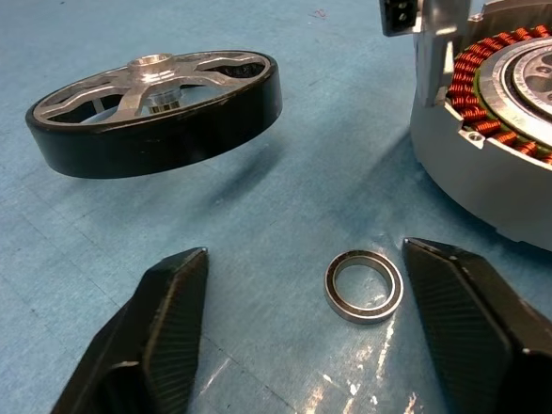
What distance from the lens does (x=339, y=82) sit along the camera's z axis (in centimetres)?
16.9

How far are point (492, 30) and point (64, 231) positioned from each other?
0.557ft

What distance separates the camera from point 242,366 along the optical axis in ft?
0.290

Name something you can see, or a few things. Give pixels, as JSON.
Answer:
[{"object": "tiny loose ring", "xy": [364, 285]}, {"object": "spoked rotor", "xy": [154, 113]}]

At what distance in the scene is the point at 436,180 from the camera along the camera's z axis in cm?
11.1

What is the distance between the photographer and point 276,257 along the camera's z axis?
10.9cm

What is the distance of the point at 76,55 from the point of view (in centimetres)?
22.0

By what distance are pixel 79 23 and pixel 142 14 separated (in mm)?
46

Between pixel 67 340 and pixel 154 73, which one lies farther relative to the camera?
pixel 154 73

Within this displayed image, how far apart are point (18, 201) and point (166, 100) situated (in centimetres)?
7.2

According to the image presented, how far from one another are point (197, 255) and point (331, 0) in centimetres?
20.5

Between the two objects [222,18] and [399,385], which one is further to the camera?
[222,18]

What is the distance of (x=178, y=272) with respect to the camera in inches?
3.42

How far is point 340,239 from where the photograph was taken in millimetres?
112

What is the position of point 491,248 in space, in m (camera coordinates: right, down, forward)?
(0.062, 0.012, 0.106)

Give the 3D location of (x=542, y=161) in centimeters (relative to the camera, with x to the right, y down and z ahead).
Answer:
(6.6, -1.1, 9.0)

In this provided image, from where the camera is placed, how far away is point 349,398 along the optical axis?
83mm
